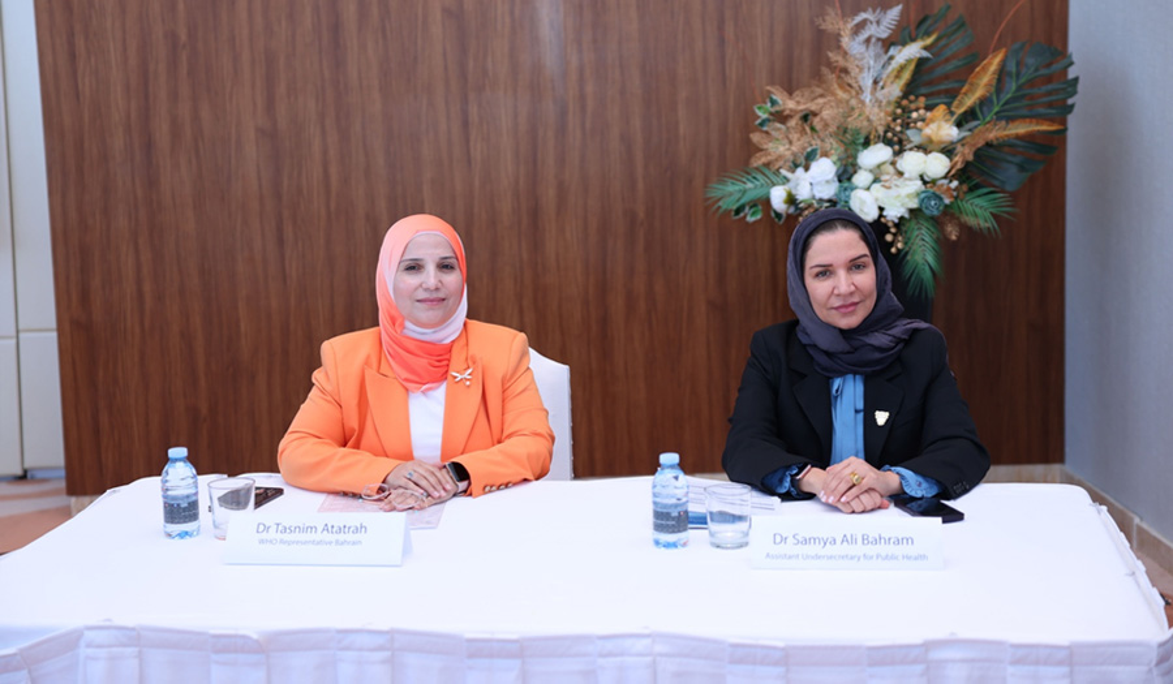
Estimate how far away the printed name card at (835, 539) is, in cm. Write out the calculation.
Edge pixels: (750, 540), (943, 540)
Actual size ~ 30.2 cm
Size in the image = 943 - 750 = 193 px
Focal length ~ 1010 px
Depth = focal length * actual size / size in the image = 1010 * 30.2 / 193 = 158.0 cm
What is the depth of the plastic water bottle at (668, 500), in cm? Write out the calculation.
Edge pixels: (670, 452), (669, 549)
Actual size ~ 16.5 cm
Size in the image = sqrt((670 - 669)**2 + (549 - 452)**2) = 97 px
Depth = focal length * actual size / size in the image = 1010 * 16.5 / 97 = 171.8 cm
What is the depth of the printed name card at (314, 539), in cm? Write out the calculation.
Edge pixels: (225, 540), (406, 539)
Actual size ~ 30.0 cm
Size in the image = sqrt((406 - 225)**2 + (540 - 539)**2) = 181 px
Depth = focal length * actual size / size in the image = 1010 * 30.0 / 181 = 167.4 cm
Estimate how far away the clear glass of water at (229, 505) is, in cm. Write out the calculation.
Edge pixels: (223, 478), (223, 539)
Actual size ~ 11.1 cm
Size in the image = 539 - 478 = 61 px
Depth = focal length * actual size / size in the image = 1010 * 11.1 / 61 = 183.8 cm
